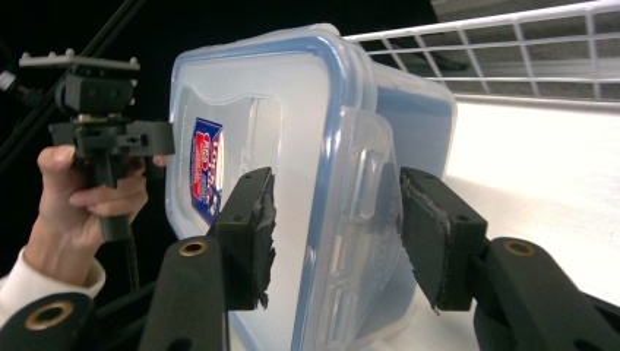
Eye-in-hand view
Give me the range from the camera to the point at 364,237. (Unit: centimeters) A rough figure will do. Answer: about 9 cm
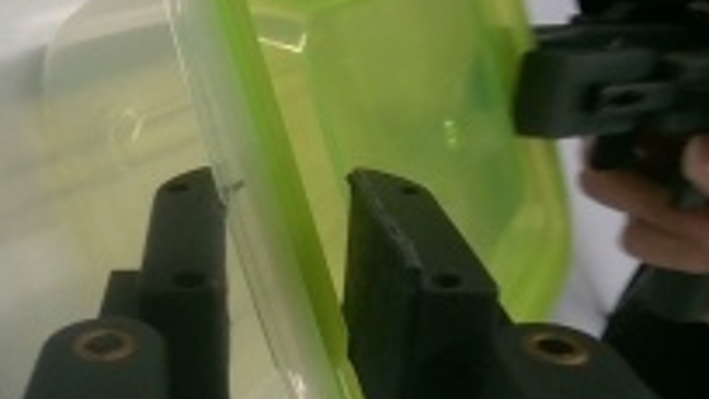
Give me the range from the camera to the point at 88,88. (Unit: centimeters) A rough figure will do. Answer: about 13 cm
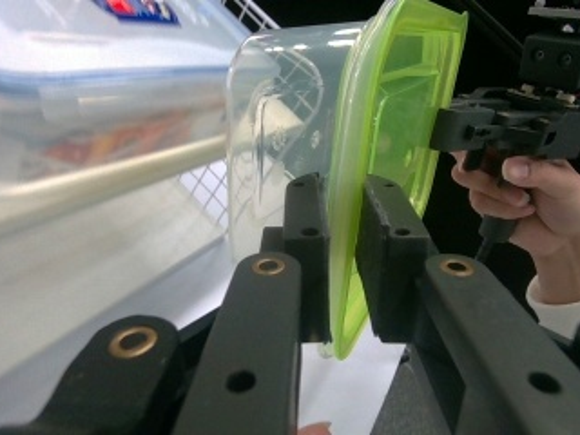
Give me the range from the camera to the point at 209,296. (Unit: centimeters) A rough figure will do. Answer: about 46 cm
